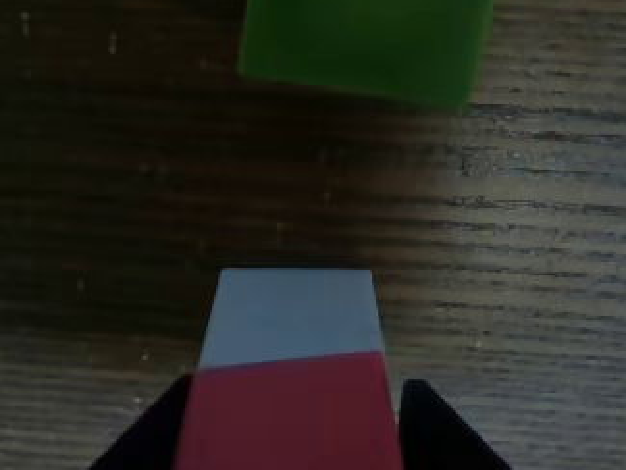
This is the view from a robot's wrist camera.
I need the distance between the fingertips and the red cube at 284,455. approx 3 cm
